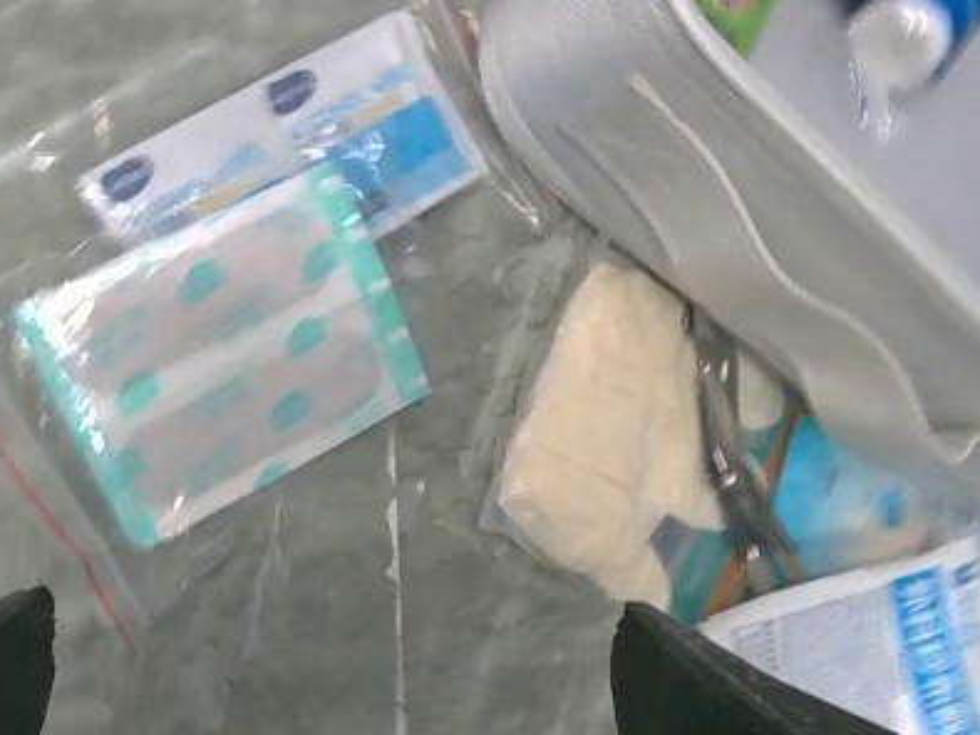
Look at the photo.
> Please work out how wide the blue-white pouch at column 236, row 346 is. Answer in centimeters. A rough figure will do. Leave out the unit.
9
> Can you tell how far the blue-white pouch at column 236, row 346 is from the camera, in centimeters? A rough figure will do. Leave out the unit.
24
